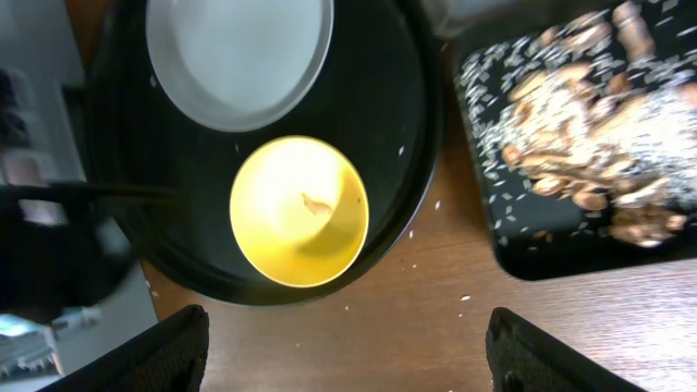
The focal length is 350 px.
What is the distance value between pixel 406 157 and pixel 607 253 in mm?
164

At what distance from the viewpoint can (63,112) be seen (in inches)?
14.07

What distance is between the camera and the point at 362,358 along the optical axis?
33.4 cm

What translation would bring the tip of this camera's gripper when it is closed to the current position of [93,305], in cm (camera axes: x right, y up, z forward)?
(-13.3, -2.3, 9.0)

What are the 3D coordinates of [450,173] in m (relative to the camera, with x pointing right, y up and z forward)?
(0.088, 0.018, 0.297)

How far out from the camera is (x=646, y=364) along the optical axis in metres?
0.270

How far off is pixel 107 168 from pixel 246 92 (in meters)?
0.181

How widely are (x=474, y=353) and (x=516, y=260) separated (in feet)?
0.302

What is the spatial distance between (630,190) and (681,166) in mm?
37

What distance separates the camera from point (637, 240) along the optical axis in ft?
0.776

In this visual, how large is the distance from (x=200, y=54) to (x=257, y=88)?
0.072 meters

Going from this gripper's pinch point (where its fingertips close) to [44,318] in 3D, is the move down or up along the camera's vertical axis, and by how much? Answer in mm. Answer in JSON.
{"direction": "down", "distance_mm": 26}

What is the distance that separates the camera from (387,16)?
0.295m

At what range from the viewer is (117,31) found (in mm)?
360

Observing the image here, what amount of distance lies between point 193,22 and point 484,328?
39.2 centimetres

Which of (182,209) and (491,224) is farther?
(182,209)

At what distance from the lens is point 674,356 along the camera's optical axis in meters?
0.265

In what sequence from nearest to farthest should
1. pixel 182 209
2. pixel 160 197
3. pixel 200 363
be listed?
1. pixel 200 363
2. pixel 160 197
3. pixel 182 209

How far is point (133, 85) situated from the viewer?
0.372m

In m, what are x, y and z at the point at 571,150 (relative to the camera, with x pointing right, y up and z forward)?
(0.169, 0.033, 0.263)

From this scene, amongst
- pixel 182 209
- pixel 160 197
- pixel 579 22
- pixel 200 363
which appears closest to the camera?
pixel 200 363

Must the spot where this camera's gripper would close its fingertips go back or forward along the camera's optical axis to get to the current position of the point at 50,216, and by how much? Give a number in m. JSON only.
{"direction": "forward", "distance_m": 0.076}

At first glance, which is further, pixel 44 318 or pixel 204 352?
pixel 44 318

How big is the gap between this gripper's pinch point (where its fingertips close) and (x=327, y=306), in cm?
25.5

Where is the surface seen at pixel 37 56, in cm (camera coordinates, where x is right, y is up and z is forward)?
(-30.7, 13.9, 34.9)

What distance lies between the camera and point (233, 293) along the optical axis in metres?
0.353
